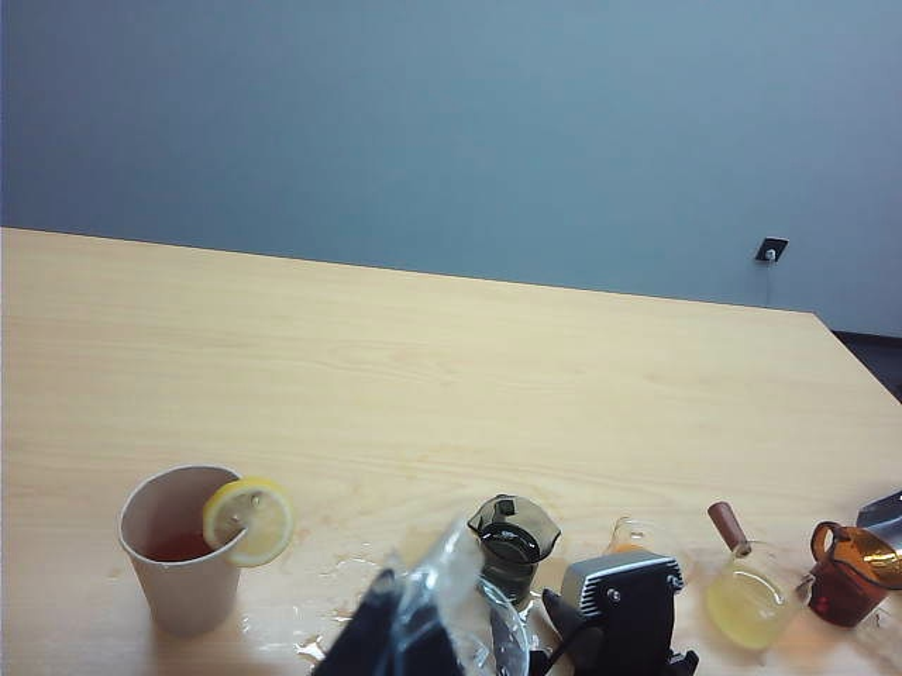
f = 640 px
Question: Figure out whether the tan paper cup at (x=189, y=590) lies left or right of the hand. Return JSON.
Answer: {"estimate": "left"}

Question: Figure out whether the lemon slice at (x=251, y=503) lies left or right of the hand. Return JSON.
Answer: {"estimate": "left"}

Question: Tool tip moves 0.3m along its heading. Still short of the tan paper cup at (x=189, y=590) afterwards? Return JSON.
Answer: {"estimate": false}

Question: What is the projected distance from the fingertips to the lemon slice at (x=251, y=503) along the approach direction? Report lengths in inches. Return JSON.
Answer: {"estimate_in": 8.7}

